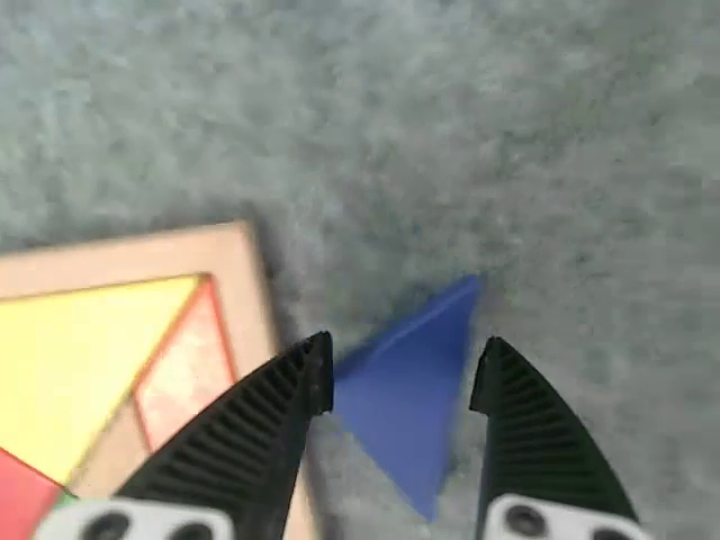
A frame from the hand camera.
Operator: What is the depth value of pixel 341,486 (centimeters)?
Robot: 14.5 centimeters.
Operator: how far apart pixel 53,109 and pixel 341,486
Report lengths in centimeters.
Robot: 12.5 centimeters.
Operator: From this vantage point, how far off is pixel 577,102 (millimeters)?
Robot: 117 millimeters.
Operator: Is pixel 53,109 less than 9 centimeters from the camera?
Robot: No.
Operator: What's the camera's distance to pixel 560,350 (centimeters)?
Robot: 13.1 centimeters.
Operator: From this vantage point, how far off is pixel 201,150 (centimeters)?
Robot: 12.6 centimeters.
